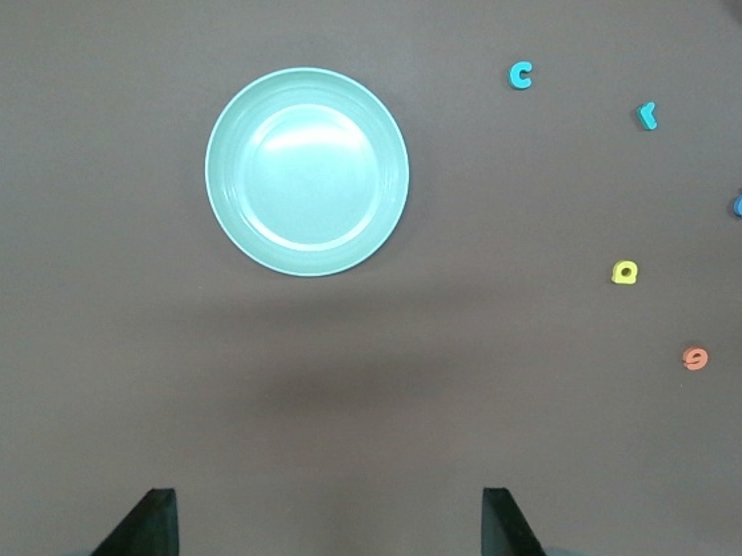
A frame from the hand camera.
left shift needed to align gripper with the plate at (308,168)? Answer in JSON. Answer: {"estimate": true}
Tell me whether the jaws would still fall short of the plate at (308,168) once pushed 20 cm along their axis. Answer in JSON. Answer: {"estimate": true}
